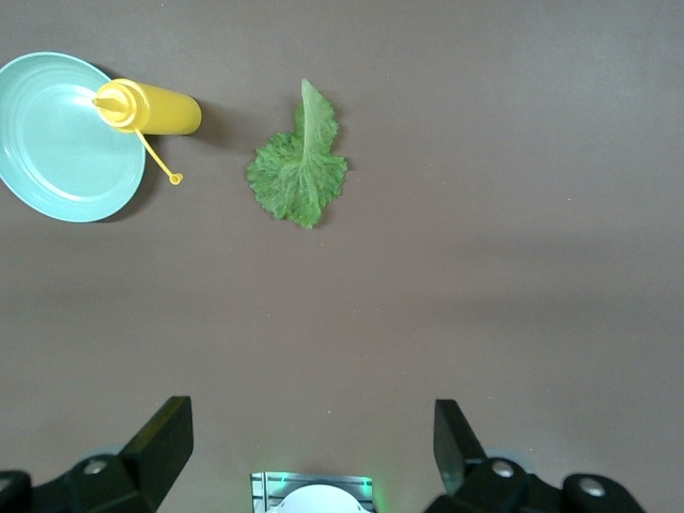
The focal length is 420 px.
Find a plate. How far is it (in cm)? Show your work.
Position in the image: (67, 165)
Opposite edges: (72, 57), (72, 221)
Apparent size = 221 - 57 = 164 px
Real size ~ 19.7 cm
Distance from the camera = focal length * real size / apparent size = 420 * 19.7 / 164 = 50.5 cm
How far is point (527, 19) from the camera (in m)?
0.47
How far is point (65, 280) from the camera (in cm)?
58.1
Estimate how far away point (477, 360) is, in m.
0.59
